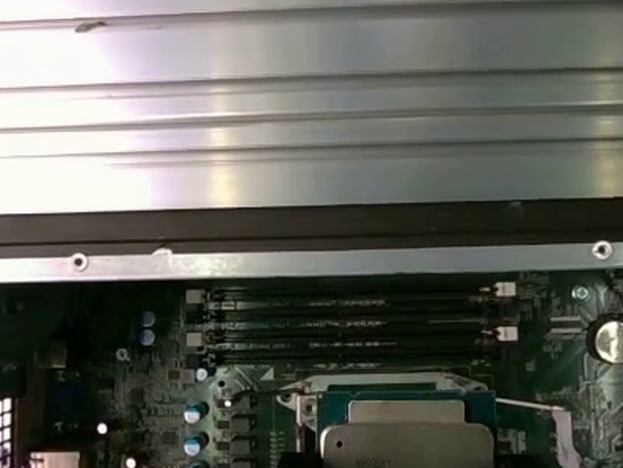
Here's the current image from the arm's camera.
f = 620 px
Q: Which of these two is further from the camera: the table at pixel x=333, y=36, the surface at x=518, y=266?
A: table at pixel x=333, y=36
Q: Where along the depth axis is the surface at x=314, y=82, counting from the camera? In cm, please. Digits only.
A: 34.5
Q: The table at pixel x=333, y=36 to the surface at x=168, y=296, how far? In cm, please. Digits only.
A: 16.7
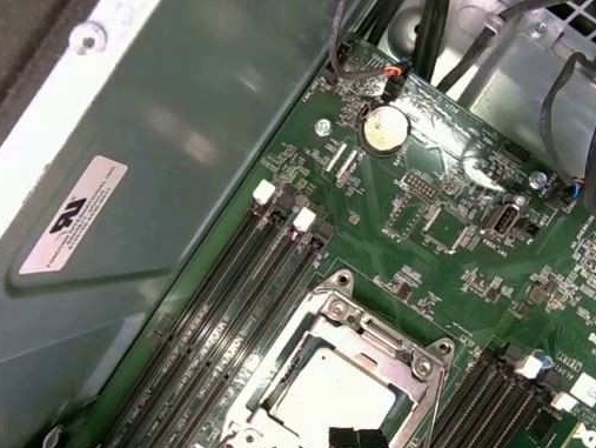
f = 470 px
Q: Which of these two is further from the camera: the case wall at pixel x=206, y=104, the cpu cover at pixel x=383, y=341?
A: cpu cover
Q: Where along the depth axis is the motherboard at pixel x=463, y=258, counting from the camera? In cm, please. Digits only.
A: 20.8
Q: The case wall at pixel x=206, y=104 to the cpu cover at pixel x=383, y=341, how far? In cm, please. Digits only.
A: 12.7
